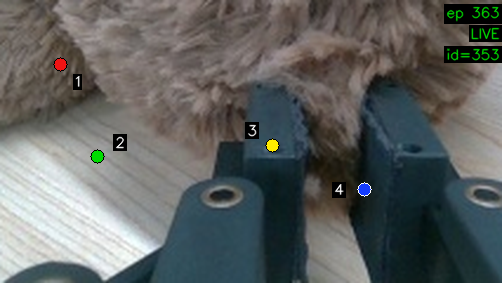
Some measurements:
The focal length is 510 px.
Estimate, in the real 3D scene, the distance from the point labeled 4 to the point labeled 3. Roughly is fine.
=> 19 mm
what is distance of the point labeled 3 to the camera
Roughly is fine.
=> 74 mm
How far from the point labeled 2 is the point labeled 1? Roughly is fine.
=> 35 mm
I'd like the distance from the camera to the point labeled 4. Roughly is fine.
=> 83 mm
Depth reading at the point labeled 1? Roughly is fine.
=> 177 mm
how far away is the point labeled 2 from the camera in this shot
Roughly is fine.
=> 173 mm
